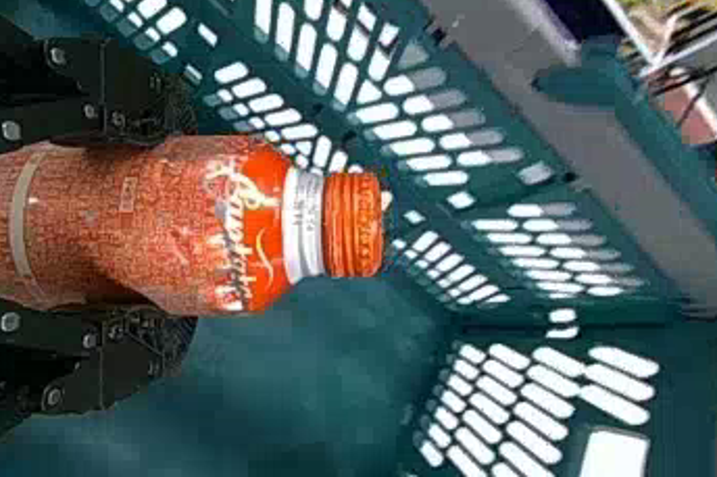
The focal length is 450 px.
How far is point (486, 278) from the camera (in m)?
0.324
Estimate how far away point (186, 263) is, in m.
0.136
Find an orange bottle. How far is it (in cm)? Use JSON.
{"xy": [196, 226], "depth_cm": 13.4}
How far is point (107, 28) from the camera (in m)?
0.306
